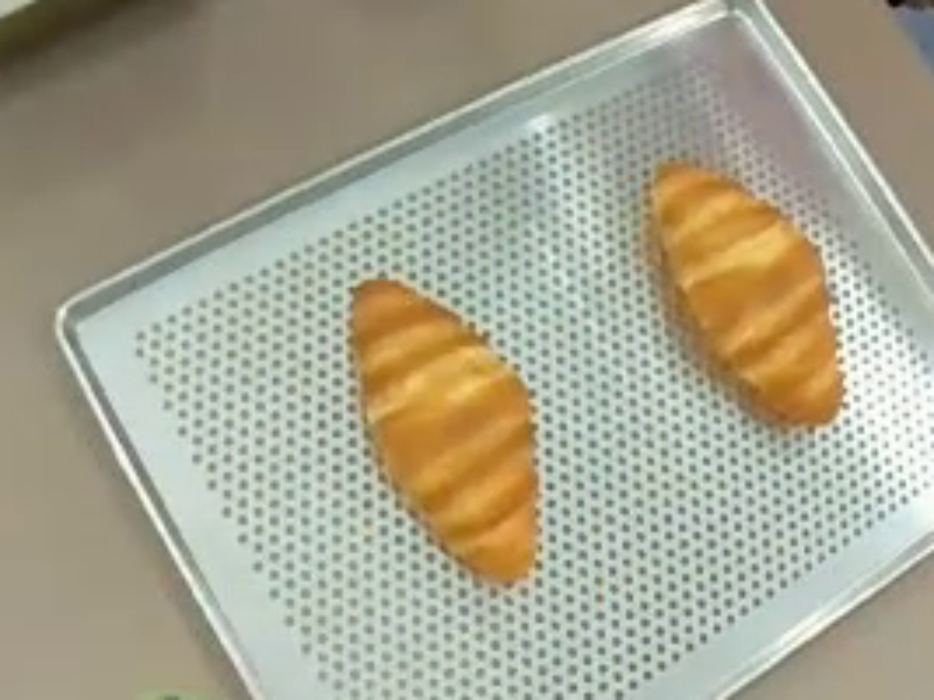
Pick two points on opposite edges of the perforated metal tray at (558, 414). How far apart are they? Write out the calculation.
True span: about 30.9 cm
Edges: (397, 140), (724, 695)
Span in the image = sqrt((724 - 397)^2 + (695 - 140)^2) = 644 px
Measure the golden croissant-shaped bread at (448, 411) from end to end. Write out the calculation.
True span: about 12.3 cm
Edges: (426, 299), (481, 574)
Span in the image = sqrt((481 - 426)^2 + (574 - 299)^2) = 280 px
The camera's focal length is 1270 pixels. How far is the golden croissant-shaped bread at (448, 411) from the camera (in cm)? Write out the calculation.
Distance = focal length * true span / span in the image = 1270 * 12.3 / 280 = 55.8 cm
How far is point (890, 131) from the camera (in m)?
0.69
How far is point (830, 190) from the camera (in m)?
0.67
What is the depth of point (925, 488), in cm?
63.2
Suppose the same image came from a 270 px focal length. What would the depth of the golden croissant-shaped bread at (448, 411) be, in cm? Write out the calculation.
Distance = focal length * true span / span in the image = 270 * 12.3 / 280 = 11.9 cm
